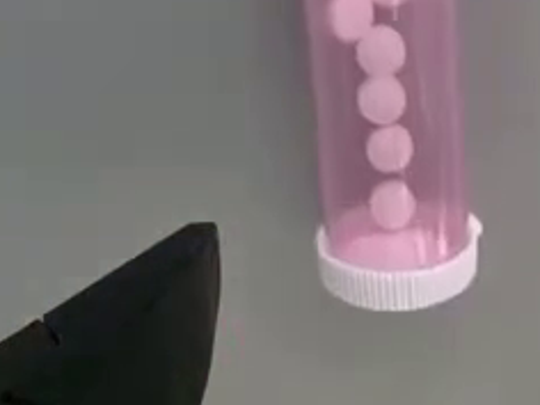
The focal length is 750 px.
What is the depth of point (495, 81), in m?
0.131
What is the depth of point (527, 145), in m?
0.137
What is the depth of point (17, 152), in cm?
12.6
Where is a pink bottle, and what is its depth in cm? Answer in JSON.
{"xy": [403, 229], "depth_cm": 12.2}
